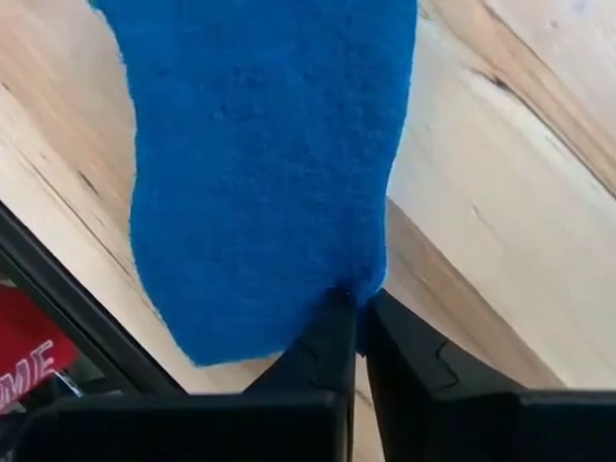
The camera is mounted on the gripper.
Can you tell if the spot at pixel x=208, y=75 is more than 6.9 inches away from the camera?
No.

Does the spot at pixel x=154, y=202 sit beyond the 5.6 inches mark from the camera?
No.

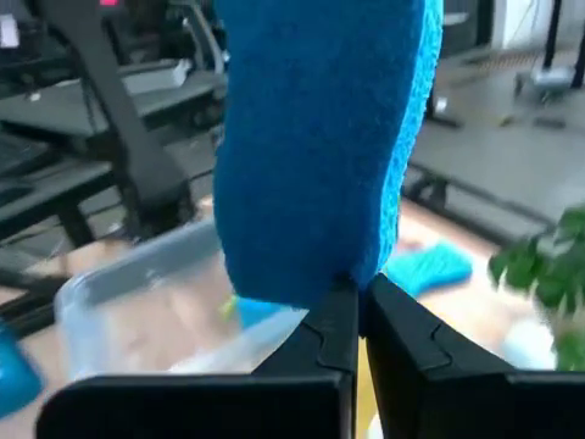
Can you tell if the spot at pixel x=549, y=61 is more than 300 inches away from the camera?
No.

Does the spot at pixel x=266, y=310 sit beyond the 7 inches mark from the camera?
Yes.

